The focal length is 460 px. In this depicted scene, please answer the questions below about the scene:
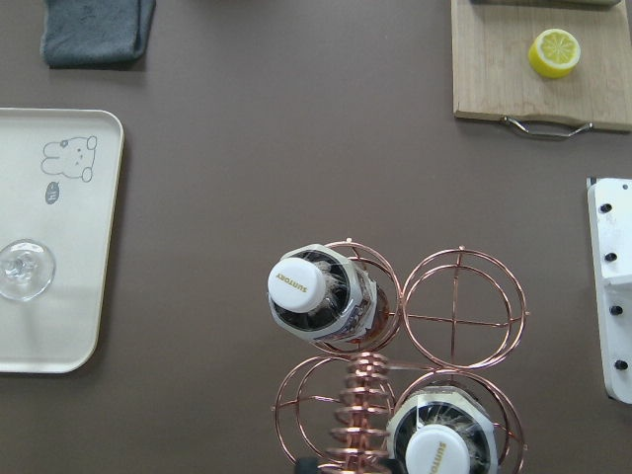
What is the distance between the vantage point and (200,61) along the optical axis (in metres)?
0.598

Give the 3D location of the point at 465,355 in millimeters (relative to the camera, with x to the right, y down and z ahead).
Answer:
(168, 131, 517)

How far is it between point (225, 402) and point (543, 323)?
0.370 m

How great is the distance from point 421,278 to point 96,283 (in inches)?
14.59

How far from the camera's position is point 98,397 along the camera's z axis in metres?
0.493

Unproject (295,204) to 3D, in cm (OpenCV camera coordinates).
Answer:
(-2.5, -4.2, 55.4)

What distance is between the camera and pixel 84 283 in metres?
0.521

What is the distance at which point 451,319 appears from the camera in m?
0.527

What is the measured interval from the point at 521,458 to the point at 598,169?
14.29 inches

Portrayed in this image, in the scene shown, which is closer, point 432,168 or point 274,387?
point 274,387

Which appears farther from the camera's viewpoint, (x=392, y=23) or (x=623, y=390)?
(x=392, y=23)

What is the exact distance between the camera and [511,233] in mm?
555

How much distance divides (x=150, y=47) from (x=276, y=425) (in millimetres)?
494

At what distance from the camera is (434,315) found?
1.731 feet

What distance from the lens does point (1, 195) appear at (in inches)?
21.39

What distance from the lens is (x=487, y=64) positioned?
0.600 metres

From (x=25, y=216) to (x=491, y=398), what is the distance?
0.573 metres

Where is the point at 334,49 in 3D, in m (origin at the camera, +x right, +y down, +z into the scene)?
(0.024, -0.252, 0.609)

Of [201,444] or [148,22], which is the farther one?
[148,22]

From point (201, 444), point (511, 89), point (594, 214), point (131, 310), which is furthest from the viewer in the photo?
point (511, 89)

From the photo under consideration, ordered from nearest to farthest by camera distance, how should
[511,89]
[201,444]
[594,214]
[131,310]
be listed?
[201,444] → [131,310] → [594,214] → [511,89]

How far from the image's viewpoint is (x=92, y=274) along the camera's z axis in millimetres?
524

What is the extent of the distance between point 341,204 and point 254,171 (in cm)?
11.4
